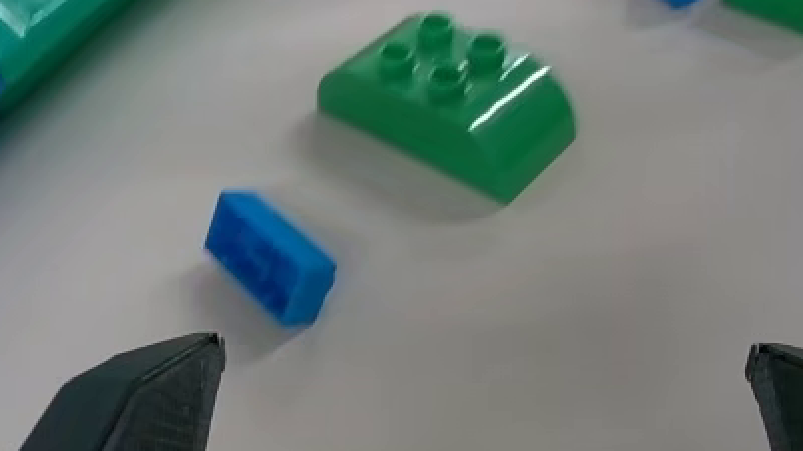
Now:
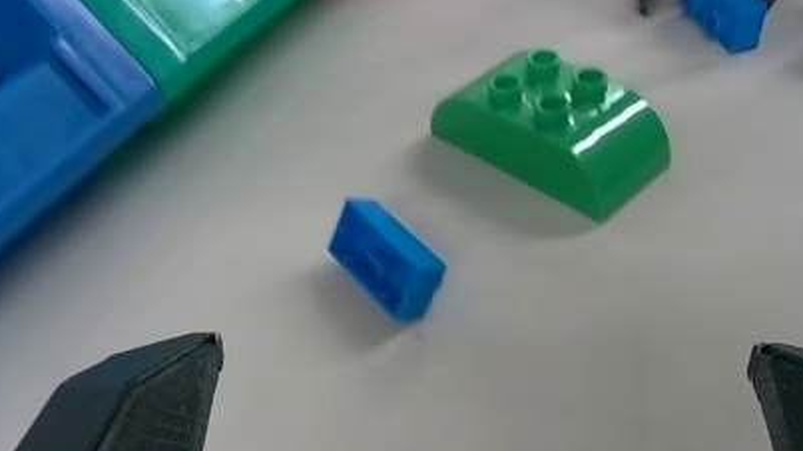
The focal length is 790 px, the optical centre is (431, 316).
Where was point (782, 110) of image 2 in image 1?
[687, 72]
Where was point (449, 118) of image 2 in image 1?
[336, 92]
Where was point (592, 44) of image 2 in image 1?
[489, 5]
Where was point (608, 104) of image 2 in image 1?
[507, 73]
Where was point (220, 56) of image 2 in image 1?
[70, 29]
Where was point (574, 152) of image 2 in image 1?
[472, 128]
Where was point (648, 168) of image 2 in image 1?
[552, 141]
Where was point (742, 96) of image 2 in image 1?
[646, 58]
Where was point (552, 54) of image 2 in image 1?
[446, 19]
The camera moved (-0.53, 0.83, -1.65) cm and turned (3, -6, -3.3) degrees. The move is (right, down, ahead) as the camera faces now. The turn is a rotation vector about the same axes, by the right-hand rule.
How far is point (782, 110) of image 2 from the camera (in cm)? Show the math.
Match in image 1: (687, 72)
Lens distortion: small
Without the rotation = (687, 72) rotated by (-3, 6, 3.3) degrees = (790, 125)
Shift in y = 125 − 110 = 15 px
Pixels from centre = 125 − 316 = -191 px
Depth = (focal length × move down − pixels from centre × move ahead) ÷ shift = (790 × 0.83 − (-191) × (-1.65)) ÷ 15 = (655.7 − 315.15) ÷ 15 = 340.55 ÷ 15 = 22.7 cm
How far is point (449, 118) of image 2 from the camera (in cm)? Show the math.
Match in image 1: (336, 92)
Lens distortion: small
Without the rotation = (336, 92) rotated by (-3, 6, 3.3) degrees = (431, 135)
Shift in x = 431 − 449 = -18 px
Pixels from centre = 431 − 431 = 0 px
Depth = (focal length × move right − pixels from centre × move ahead) ÷ shift = (790 × (-0.53) − 0 × (-1.65)) ÷ (-18) = (-418.7 − 0) ÷ (-18) = -418.7 ÷ (-18) = 23.3 cm
